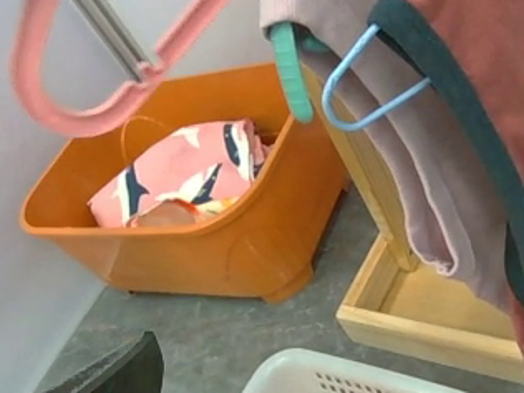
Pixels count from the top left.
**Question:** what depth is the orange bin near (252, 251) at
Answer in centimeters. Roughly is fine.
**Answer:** 70 cm from the camera.

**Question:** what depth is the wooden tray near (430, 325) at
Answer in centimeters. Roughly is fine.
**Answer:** 61 cm from the camera.

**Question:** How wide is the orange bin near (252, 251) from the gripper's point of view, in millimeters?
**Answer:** Close to 401 mm.

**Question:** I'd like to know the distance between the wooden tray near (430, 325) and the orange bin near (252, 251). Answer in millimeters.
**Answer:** ~214 mm

